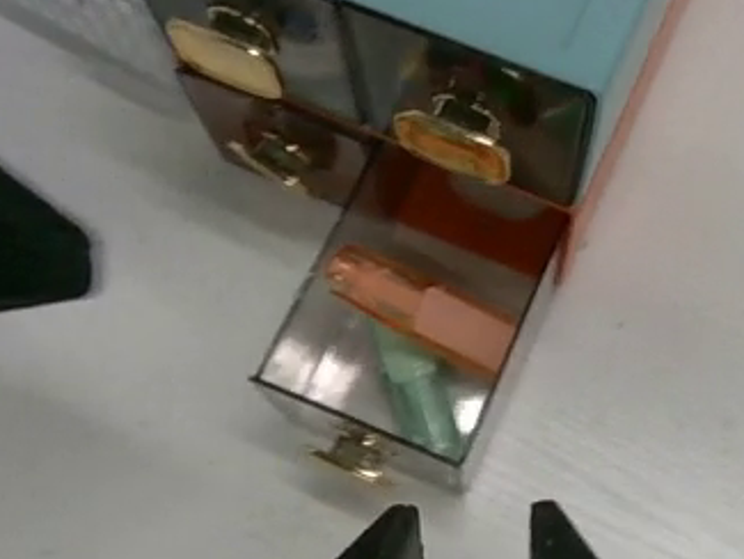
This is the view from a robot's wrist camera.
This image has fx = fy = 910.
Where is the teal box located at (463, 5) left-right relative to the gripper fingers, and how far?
0.6 centimetres to the left
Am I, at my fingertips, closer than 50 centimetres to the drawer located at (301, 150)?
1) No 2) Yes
2) Yes
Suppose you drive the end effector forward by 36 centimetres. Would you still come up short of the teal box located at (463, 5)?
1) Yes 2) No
2) No
